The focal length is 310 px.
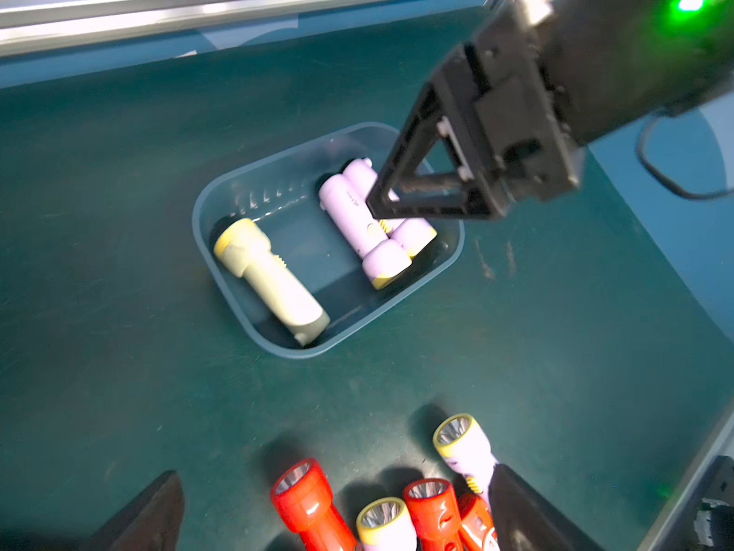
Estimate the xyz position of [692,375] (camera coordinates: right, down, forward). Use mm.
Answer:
(467, 137, 492)

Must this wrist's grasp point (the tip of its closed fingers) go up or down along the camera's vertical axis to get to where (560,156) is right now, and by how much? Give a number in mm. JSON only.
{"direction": "up", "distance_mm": 95}

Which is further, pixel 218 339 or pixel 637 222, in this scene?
pixel 637 222

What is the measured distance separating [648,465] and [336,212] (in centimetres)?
48.3

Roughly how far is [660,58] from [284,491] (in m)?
0.290

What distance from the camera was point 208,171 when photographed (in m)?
0.315

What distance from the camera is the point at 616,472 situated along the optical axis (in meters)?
0.390

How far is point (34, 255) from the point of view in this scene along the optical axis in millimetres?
234

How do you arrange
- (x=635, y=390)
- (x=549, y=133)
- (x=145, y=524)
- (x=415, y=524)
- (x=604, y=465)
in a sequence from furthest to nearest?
(x=635, y=390)
(x=604, y=465)
(x=415, y=524)
(x=549, y=133)
(x=145, y=524)

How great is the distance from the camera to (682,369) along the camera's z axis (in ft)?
1.604

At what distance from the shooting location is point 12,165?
0.249 metres

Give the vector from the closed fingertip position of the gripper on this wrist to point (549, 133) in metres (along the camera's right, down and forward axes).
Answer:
(0.074, -0.102, 0.027)

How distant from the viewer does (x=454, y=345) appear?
360mm

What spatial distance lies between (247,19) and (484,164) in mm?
370

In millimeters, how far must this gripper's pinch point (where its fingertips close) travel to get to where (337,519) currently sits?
189

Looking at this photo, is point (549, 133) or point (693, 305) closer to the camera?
point (549, 133)

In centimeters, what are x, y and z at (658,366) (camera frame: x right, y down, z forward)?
(40.5, 12.0, 47.3)

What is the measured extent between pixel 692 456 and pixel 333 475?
1.621 feet

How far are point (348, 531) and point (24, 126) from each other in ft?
1.467

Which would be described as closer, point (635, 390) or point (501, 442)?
point (501, 442)

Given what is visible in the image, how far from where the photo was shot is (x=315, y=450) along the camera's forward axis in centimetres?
27.2

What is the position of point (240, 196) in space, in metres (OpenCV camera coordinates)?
(-0.118, -0.067, 0.276)

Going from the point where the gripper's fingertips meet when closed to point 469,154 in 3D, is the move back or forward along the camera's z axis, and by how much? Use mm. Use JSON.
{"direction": "forward", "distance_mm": 44}

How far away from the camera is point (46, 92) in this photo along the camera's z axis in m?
0.280

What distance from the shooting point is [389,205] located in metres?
0.176

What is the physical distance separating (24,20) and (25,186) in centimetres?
12.1

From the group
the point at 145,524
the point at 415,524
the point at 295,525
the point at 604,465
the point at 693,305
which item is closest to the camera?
the point at 145,524
